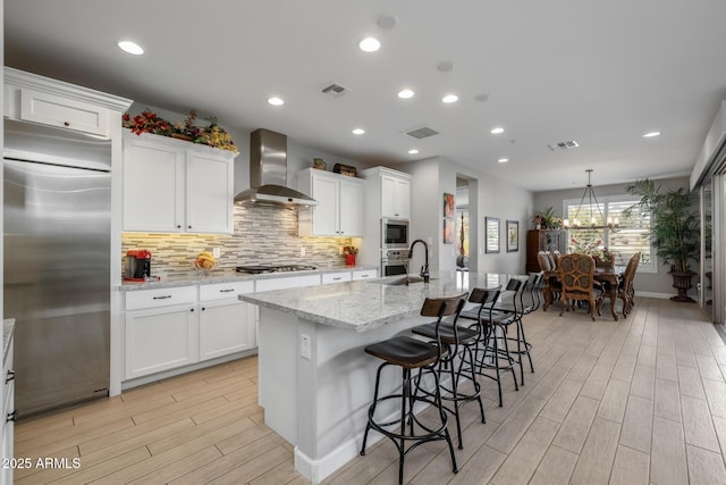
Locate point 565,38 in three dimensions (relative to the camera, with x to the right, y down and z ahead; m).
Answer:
(1.43, -1.44, 2.46)

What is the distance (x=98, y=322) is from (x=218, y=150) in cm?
199

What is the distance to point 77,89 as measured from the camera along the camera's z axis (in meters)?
2.69

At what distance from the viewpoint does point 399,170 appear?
6.14 meters

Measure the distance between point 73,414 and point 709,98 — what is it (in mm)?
6217

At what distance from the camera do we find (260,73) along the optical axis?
2953 millimetres

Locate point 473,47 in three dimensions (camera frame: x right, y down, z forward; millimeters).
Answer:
(812, -1432, 2566)

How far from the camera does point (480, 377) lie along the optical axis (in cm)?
326

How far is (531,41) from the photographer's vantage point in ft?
8.20

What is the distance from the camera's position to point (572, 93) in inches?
131

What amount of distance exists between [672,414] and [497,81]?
9.71 feet

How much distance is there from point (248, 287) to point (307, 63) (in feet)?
7.51

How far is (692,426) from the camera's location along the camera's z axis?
8.03 feet

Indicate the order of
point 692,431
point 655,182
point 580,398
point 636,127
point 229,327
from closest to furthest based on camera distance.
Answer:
point 692,431 < point 580,398 < point 229,327 < point 636,127 < point 655,182

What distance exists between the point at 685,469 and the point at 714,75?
3108mm

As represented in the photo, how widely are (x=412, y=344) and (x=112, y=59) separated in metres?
3.10

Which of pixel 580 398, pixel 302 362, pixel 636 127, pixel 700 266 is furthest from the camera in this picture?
pixel 700 266

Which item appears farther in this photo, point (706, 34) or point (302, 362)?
point (706, 34)

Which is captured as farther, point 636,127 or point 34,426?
point 636,127

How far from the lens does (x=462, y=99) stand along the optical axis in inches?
136

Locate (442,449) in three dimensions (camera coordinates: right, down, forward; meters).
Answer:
(0.50, 1.28, 2.17)

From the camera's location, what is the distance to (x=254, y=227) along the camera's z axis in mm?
4477

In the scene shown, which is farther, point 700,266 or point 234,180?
point 700,266
